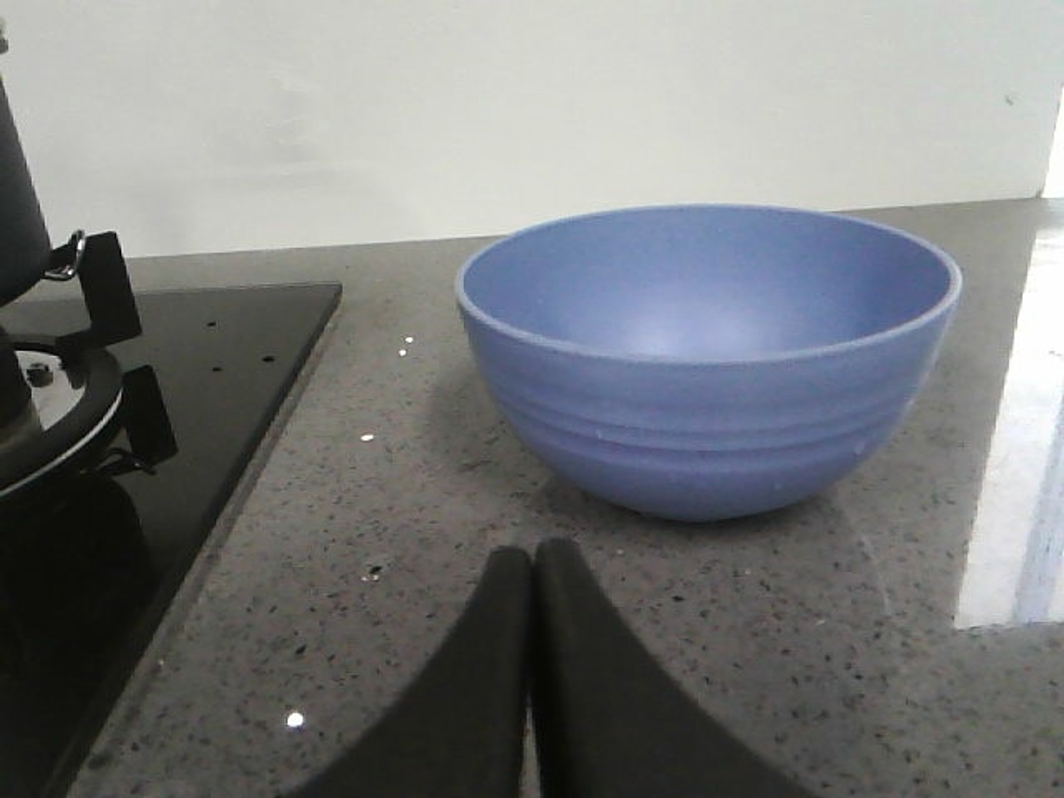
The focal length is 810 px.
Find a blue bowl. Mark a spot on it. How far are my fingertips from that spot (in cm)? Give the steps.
Where the fingertips would meet: pixel (543, 602), depth ≈ 11.7 cm
Blue bowl: pixel (700, 361), depth ≈ 18.9 cm
Ahead = object depth - fingertip depth = 18.9 - 11.7 = 7.2 cm
Right of the fingertips ≈ 3.7 cm
Down from the fingertips ≈ -3.6 cm
Straight-line distance = sqrt(ahead^2 + right^2 + down^2) = sqrt(7.2^2 + 3.7^2 + (-3.6)^2) = 8.9 cm
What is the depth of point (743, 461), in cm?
20.6
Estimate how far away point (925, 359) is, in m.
0.212
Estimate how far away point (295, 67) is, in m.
0.532
